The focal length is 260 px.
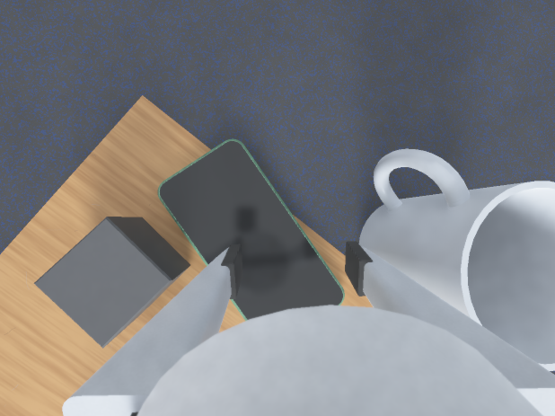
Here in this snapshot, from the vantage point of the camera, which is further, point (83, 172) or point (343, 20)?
point (343, 20)

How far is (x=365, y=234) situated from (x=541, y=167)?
17.6 centimetres

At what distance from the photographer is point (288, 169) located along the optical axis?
0.203 metres

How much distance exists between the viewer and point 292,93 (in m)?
0.206

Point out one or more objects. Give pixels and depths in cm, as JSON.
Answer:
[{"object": "phone", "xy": [255, 220], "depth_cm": 19.0}, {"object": "mug", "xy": [497, 255], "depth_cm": 17.4}, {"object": "block", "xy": [112, 276], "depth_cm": 13.8}]

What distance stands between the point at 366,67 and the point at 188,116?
150 millimetres

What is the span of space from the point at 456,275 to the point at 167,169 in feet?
0.611

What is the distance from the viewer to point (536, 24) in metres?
0.235

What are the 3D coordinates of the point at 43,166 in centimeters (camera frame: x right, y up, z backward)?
(-16.6, 2.9, -18.2)

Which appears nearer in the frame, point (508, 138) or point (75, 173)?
point (75, 173)

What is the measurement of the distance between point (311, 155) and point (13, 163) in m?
0.214

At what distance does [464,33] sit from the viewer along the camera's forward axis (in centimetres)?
22.6

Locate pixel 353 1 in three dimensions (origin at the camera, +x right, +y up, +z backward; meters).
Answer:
(0.063, 0.171, -0.216)

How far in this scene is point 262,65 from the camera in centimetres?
20.4

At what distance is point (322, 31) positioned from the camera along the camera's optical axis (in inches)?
8.32

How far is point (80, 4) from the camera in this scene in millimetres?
190

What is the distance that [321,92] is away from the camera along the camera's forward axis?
0.685 ft
